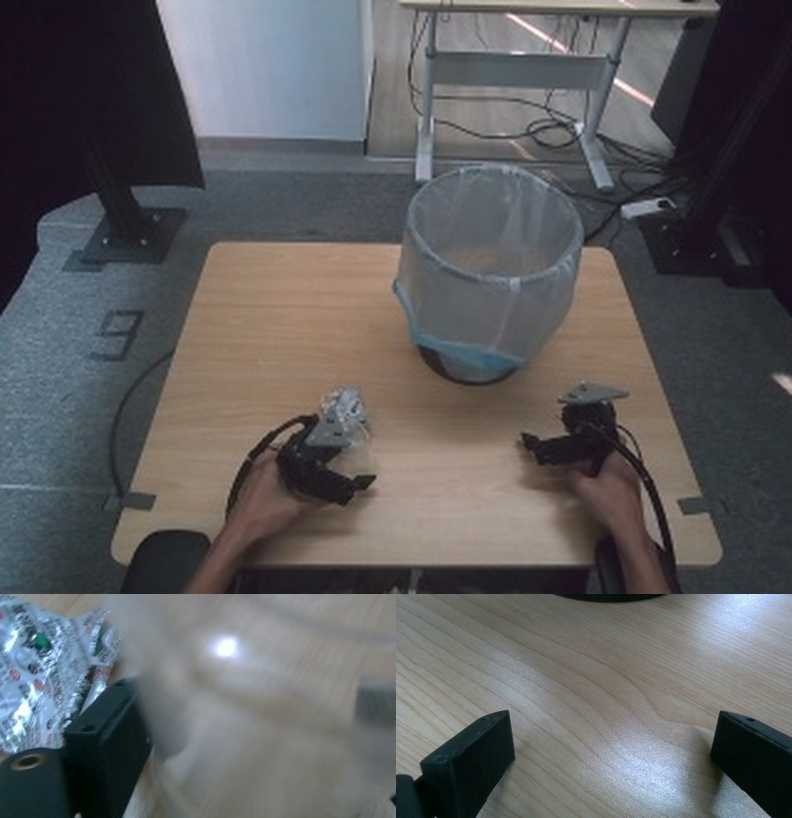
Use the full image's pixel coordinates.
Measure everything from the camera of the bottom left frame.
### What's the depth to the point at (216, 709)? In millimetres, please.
102 millimetres.

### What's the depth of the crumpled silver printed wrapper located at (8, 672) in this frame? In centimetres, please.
11.9 centimetres.

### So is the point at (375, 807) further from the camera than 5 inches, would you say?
No.

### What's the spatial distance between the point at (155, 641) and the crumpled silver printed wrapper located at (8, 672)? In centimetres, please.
5.3 centimetres.

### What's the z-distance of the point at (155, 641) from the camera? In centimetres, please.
12.2 centimetres.

